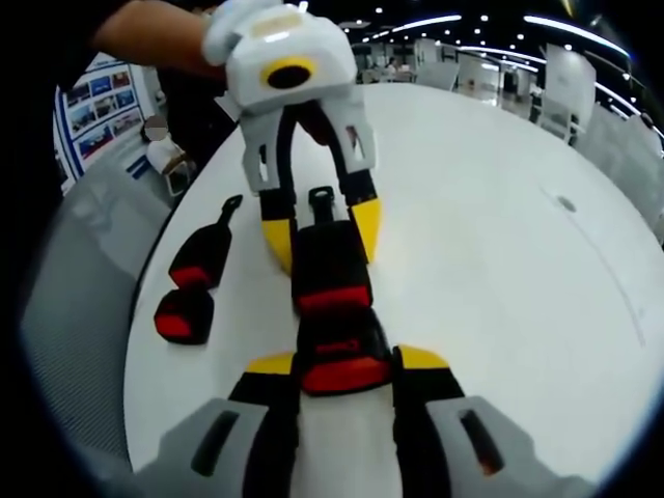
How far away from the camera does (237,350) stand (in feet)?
0.444

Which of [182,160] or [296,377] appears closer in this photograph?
[296,377]

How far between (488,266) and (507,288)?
27mm

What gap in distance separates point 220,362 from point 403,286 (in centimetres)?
14.7

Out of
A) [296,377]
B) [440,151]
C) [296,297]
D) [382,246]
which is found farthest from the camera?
[440,151]

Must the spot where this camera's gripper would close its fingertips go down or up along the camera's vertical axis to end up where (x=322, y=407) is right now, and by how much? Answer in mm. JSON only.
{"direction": "down", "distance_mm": 29}

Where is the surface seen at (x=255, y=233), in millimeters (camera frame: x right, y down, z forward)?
(-88, -21, 219)

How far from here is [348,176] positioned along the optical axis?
0.144 m

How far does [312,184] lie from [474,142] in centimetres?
34.0

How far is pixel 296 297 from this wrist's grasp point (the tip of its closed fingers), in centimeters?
4.7

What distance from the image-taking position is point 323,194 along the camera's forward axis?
236 millimetres

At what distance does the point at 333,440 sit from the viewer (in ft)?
0.298

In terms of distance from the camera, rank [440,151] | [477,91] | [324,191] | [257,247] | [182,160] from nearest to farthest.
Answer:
1. [257,247]
2. [324,191]
3. [440,151]
4. [182,160]
5. [477,91]

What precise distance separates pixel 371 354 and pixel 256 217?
0.201 metres

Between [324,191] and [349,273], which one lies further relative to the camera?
[324,191]

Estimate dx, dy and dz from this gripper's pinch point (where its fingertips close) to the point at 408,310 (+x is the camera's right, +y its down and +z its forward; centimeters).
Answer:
(4.3, -2.3, 1.7)

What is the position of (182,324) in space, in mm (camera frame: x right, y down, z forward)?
(-115, 51, 124)

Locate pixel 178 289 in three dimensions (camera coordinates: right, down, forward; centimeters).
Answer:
(-13.9, 3.1, 15.1)

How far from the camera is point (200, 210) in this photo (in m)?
0.282

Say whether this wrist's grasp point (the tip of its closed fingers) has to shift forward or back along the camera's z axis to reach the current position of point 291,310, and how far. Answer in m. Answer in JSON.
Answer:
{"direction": "forward", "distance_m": 0.028}

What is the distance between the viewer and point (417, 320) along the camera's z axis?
0.136m

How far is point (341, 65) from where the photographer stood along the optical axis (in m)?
0.082

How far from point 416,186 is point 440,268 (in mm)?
122

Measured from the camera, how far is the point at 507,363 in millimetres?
100

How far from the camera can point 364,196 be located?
0.148 m

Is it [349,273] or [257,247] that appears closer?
[349,273]

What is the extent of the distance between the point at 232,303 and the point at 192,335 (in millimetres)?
46
